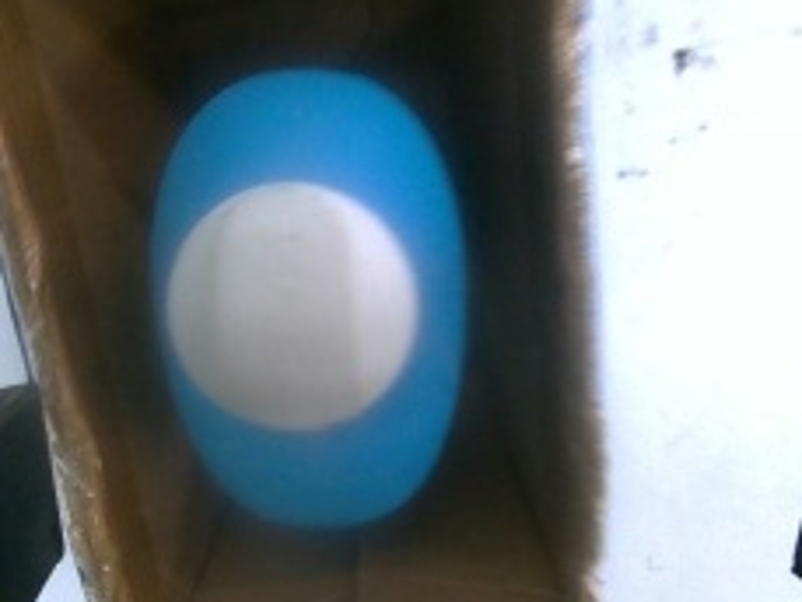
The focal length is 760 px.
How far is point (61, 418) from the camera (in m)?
0.142
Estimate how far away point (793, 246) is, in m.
0.281
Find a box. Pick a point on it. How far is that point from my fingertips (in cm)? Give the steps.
Where the fingertips would meet: pixel (415, 435), depth ≈ 11.4 cm
Box: pixel (89, 50), depth ≈ 17.3 cm
Ahead = object depth − fingertip depth = 17.3 − 11.4 = 5.9 cm
Right of the fingertips ≈ -7.0 cm
Down from the fingertips ≈ -8.4 cm
Distance = √(ahead² + right² + down²) = √(5.9² + (-7.0)² + (-8.4)²) = 12.4 cm
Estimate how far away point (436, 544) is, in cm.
16.4
